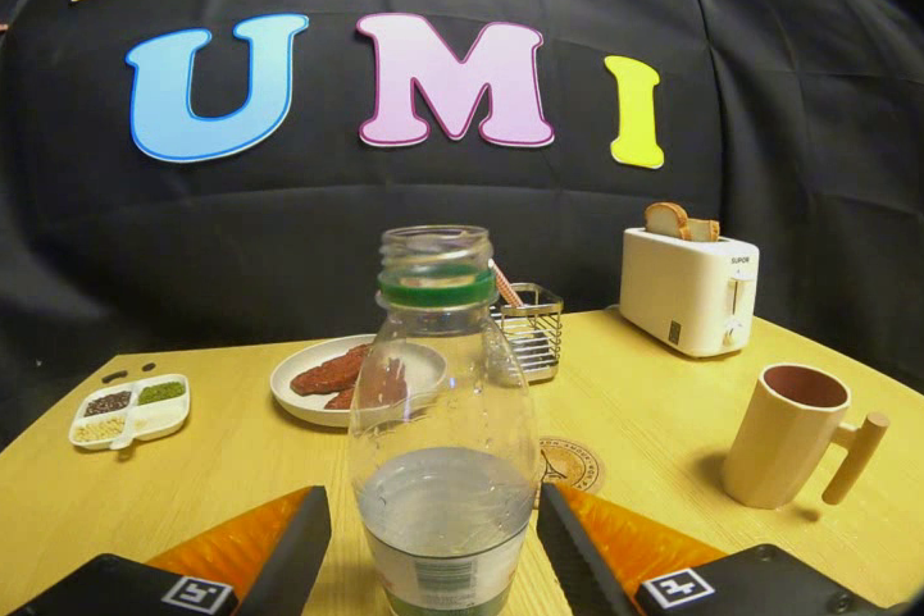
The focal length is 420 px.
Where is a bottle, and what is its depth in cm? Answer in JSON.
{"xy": [441, 423], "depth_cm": 10.4}
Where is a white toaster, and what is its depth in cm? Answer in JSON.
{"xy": [686, 278], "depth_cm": 45.4}
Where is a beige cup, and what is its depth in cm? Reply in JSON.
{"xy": [754, 468], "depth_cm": 20.6}
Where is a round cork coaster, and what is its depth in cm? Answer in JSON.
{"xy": [572, 468], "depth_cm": 28.6}
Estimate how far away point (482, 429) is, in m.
0.11
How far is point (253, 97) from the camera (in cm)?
51.0
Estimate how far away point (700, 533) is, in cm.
19.6
